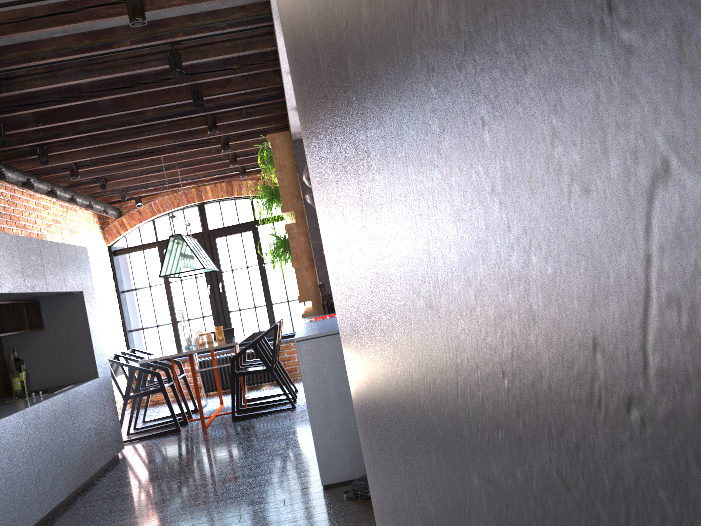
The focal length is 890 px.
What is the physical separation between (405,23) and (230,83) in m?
6.39

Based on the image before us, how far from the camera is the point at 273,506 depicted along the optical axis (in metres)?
4.71

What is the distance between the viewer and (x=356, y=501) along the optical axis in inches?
176

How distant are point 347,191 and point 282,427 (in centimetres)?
670

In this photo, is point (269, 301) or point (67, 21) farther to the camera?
point (269, 301)

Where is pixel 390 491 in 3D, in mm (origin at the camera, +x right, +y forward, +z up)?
(54, 1198, -308)

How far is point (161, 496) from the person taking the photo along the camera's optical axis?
18.2 ft

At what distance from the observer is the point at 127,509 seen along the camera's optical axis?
211 inches

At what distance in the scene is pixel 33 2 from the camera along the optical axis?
433cm

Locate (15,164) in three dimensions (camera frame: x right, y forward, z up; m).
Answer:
(-2.98, 7.97, 0.88)

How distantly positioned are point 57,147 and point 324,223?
5.99 metres

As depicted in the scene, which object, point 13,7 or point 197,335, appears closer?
point 13,7

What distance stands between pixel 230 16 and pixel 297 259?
11.0 feet

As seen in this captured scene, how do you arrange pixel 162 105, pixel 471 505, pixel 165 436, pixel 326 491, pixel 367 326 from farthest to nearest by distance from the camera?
pixel 165 436 > pixel 162 105 > pixel 326 491 > pixel 367 326 > pixel 471 505

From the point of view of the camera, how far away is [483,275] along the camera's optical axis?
253 millimetres

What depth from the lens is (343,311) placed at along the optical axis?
1.85 metres

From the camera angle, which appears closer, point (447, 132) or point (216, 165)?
point (447, 132)

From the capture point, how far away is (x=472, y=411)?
1.06ft

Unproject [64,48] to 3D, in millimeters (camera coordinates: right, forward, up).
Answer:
(-1580, 4935, 1186)

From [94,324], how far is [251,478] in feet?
8.44

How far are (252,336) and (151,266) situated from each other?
3724cm

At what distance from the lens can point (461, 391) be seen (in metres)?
0.34

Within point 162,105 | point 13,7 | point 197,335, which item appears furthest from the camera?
point 197,335
